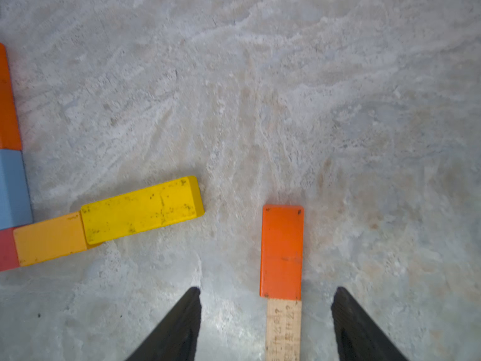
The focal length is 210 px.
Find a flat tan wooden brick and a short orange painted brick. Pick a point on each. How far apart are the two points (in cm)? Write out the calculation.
Flat tan wooden brick: pixel (283, 333), depth ≈ 14.9 cm
Short orange painted brick: pixel (281, 251), depth ≈ 15.0 cm
Difference in the image plane ≈ 5.4 cm
Depth difference = 15.0 - 14.9 = 0.1 cm
Straight-line distance = sqrt(difference in the image plane^2 + depth difference^2) = sqrt(5.4^2 + 0.1^2) = 5.4 cm
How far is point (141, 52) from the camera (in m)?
0.17
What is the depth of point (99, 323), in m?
0.18
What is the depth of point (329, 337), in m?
0.16
